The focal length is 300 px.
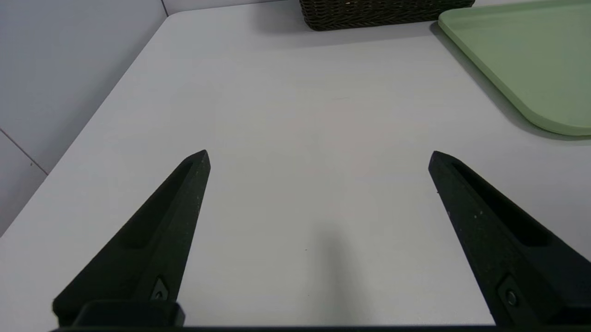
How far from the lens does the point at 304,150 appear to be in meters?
0.257

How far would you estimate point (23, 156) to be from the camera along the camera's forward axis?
0.268 meters

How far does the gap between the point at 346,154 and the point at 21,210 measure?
289mm

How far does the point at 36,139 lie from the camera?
281mm

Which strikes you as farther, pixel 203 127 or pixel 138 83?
pixel 138 83

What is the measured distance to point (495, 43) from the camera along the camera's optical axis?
35.7cm

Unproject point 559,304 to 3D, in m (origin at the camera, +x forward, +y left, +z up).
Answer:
(0.062, -0.055, -0.028)

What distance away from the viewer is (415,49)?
367 mm

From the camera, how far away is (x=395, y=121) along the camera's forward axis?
27.3 centimetres

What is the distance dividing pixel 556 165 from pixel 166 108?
1.175 feet

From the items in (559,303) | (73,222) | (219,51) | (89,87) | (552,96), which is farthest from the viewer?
(219,51)

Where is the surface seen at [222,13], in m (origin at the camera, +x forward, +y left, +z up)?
(0.524, 0.129, 0.274)

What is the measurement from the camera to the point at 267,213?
0.214 metres

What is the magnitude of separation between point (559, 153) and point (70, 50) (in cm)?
48.1

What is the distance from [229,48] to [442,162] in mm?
381

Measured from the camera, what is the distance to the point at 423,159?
23.8 centimetres

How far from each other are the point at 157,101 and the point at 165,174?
125 millimetres

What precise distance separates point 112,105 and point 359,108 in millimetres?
276

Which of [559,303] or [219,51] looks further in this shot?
[219,51]

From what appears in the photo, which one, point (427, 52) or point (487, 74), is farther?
point (427, 52)

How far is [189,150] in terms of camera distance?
271 millimetres

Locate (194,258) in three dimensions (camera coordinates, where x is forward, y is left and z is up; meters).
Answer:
(0.194, 0.066, -0.059)

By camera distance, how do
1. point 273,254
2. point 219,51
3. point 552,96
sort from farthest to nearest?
point 219,51 > point 552,96 > point 273,254
